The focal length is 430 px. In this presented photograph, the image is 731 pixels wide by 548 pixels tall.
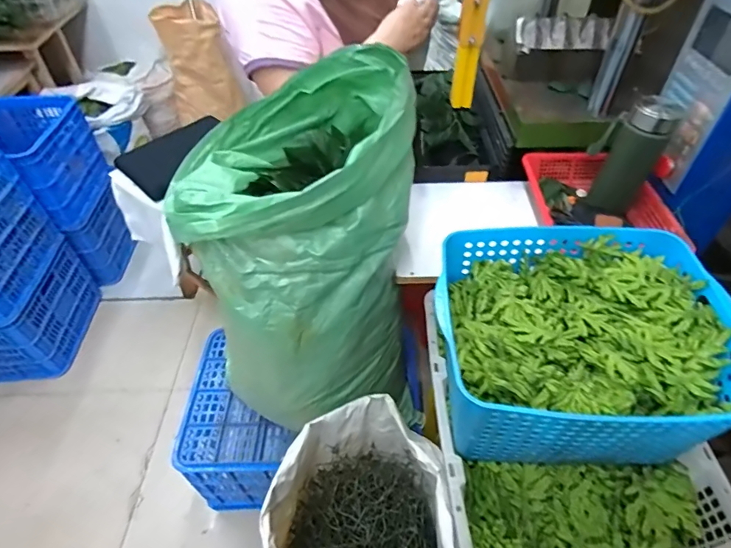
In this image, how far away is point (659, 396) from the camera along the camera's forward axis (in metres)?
0.489

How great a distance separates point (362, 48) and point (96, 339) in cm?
158.7

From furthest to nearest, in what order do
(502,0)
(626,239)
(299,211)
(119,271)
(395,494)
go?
(119,271)
(502,0)
(395,494)
(626,239)
(299,211)

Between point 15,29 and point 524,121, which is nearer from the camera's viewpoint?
point 524,121

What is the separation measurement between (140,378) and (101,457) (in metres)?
0.331

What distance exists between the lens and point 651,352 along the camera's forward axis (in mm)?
531

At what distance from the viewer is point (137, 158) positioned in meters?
1.334

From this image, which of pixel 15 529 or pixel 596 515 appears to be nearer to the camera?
pixel 596 515

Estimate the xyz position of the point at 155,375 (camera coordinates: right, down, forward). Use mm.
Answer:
(-762, 370, 1615)

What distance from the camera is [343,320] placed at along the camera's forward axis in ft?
2.275

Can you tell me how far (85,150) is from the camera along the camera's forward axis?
5.716 feet

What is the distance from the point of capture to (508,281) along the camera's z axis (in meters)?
0.629

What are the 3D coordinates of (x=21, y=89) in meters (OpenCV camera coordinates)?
(-1.502, -0.808, 1.961)

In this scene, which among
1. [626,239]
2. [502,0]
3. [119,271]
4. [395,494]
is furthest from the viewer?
[119,271]

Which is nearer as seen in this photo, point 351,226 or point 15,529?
point 351,226

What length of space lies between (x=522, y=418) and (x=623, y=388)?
144 millimetres

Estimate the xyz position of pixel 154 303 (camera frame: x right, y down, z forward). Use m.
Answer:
(-0.849, 0.118, 1.787)

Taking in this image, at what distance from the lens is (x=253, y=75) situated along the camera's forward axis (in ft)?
2.583

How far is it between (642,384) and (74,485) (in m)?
1.512

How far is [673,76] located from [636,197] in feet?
0.721

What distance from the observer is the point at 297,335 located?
0.689 m

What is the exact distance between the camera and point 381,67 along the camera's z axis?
2.146 feet

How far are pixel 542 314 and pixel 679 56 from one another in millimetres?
564
